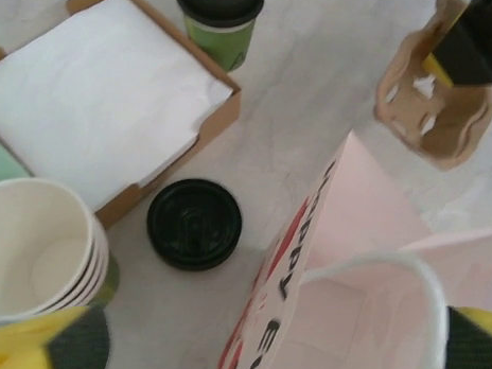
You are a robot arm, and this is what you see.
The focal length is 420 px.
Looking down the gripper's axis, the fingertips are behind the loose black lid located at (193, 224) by 27.7 cm.
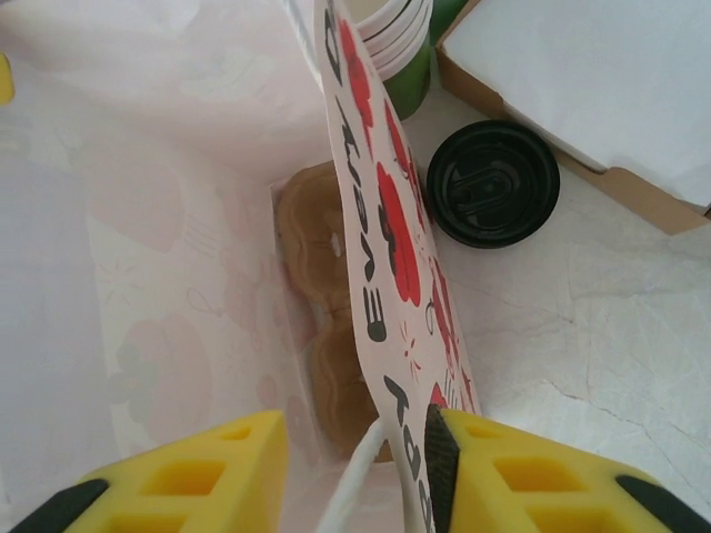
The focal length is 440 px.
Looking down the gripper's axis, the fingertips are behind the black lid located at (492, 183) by 24.3 cm.
